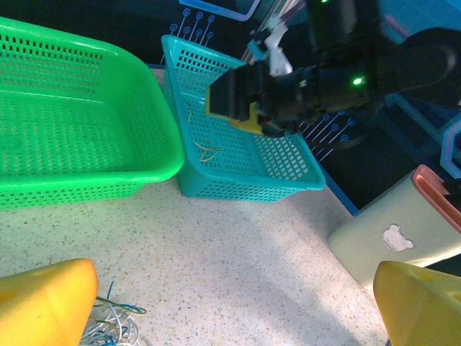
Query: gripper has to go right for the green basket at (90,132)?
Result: No
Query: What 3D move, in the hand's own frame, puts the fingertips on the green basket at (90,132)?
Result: 0.223 m to the left, 0.068 m down, 0.339 m forward
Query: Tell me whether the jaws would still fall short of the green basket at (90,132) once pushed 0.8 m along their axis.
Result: No
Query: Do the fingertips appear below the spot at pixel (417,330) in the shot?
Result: No
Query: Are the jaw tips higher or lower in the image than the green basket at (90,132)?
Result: Lower
